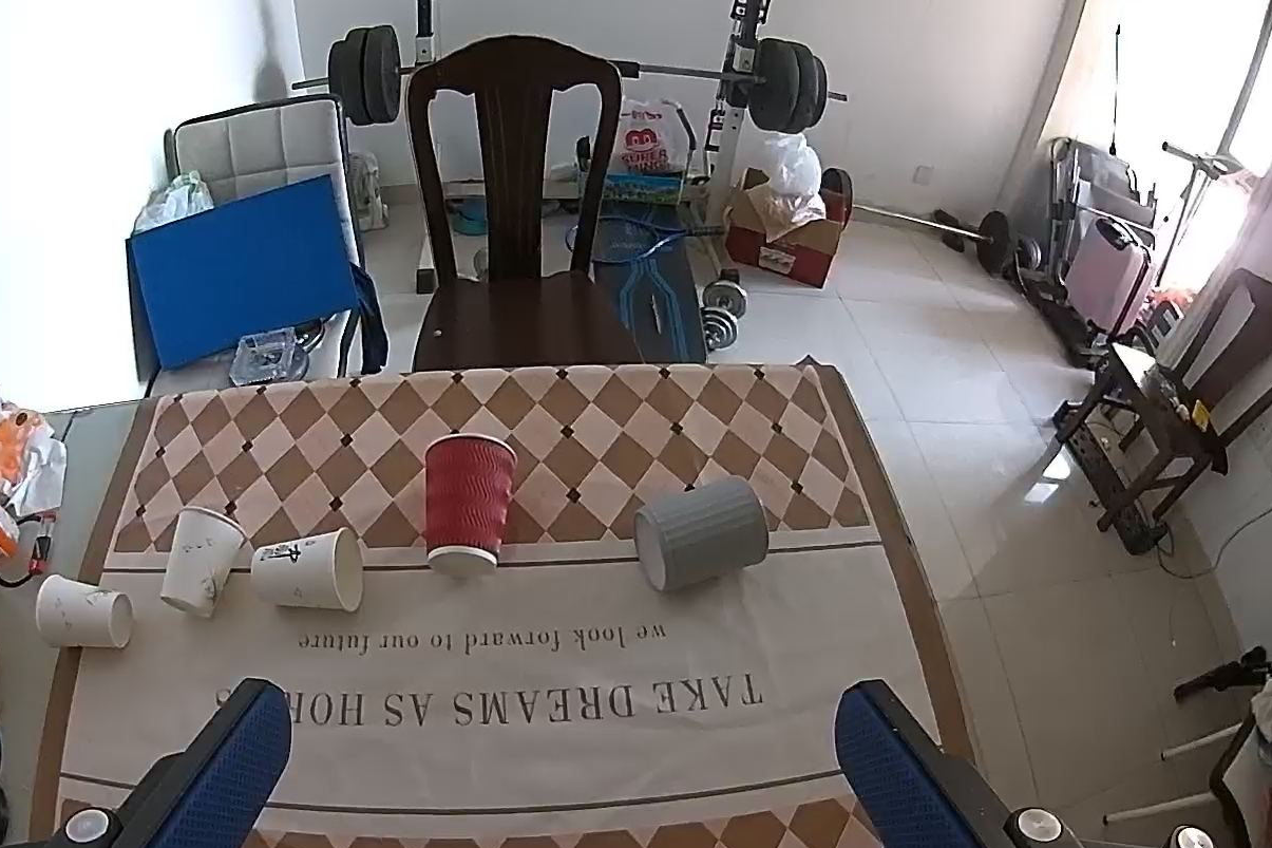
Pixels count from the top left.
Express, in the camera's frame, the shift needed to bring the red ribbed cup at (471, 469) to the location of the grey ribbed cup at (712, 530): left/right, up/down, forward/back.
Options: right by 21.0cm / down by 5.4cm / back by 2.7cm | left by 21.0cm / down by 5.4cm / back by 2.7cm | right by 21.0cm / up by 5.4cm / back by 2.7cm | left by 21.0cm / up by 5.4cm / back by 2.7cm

right by 21.0cm / down by 5.4cm / back by 2.7cm

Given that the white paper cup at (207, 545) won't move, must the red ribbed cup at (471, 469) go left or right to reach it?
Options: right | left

left

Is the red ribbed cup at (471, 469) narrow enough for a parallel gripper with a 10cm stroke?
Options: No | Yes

Yes

